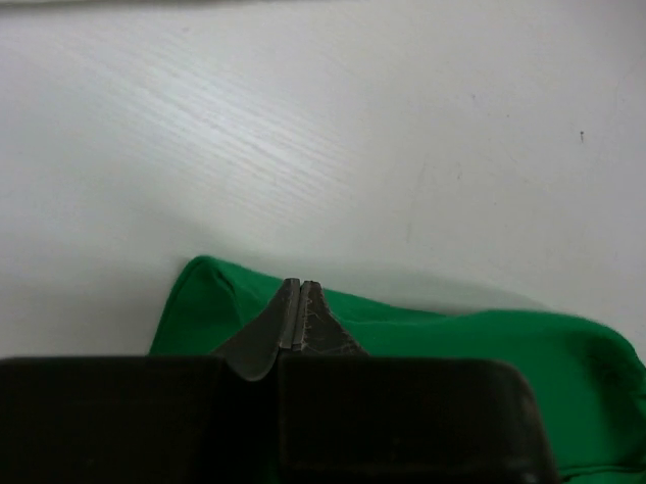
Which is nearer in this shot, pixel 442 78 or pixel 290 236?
pixel 290 236

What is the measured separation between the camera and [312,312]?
108mm

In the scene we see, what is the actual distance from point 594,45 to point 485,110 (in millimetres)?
132

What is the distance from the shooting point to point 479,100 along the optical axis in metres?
0.298

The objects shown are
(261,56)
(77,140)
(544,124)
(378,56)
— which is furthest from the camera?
(544,124)

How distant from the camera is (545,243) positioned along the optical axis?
341 mm

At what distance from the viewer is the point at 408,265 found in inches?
11.28

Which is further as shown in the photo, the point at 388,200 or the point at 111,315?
the point at 388,200

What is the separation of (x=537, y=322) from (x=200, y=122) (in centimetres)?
29.9

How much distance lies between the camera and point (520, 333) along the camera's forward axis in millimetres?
325

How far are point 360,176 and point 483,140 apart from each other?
10.9 cm

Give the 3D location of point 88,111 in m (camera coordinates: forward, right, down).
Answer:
(0.199, -0.119, -0.066)

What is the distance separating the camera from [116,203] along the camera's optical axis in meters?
0.208

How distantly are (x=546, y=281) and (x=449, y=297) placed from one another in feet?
0.348

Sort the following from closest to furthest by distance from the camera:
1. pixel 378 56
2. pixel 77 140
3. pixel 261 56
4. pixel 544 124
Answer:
pixel 77 140 < pixel 261 56 < pixel 378 56 < pixel 544 124

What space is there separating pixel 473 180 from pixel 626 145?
0.605ft

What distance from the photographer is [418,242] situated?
11.34 inches

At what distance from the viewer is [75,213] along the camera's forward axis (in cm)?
20.1

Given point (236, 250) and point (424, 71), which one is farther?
point (424, 71)

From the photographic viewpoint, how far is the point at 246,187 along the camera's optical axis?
23.5 cm

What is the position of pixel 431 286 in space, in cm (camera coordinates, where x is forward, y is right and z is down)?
(29.6, 8.0, 3.3)

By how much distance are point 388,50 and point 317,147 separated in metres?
0.083

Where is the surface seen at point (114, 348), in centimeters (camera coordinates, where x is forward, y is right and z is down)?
(21.5, -11.3, 5.8)
